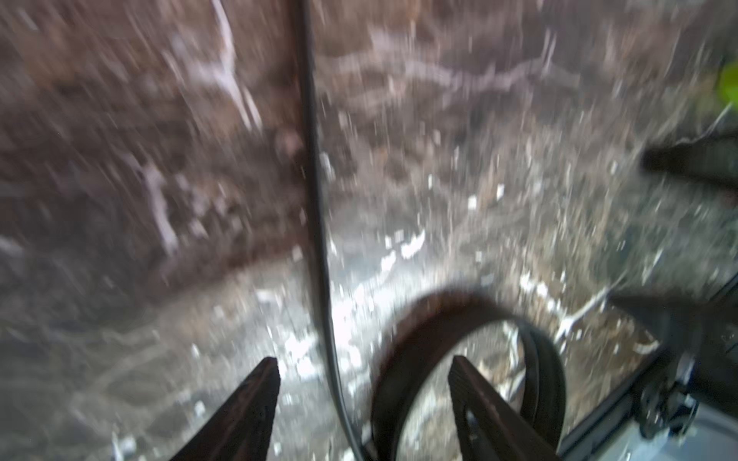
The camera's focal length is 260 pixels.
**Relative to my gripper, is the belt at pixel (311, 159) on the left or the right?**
left

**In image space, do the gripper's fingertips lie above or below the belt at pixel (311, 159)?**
below

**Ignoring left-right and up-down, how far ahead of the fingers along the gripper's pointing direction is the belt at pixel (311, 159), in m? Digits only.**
0.090

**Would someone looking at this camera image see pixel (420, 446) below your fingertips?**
yes

